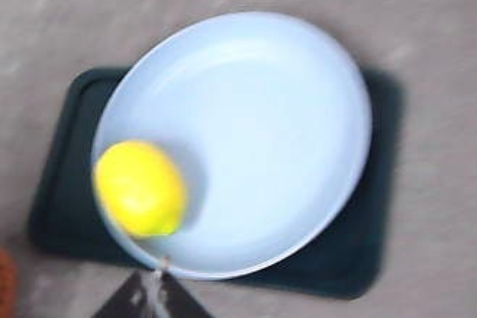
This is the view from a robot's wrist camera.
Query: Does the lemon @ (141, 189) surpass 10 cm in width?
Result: No
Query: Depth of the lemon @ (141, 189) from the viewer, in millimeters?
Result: About 438 mm
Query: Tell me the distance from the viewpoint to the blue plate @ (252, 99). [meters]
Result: About 0.486 m
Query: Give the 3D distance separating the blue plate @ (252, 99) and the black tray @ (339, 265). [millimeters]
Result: About 137 mm
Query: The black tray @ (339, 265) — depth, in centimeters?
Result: About 42.4 cm
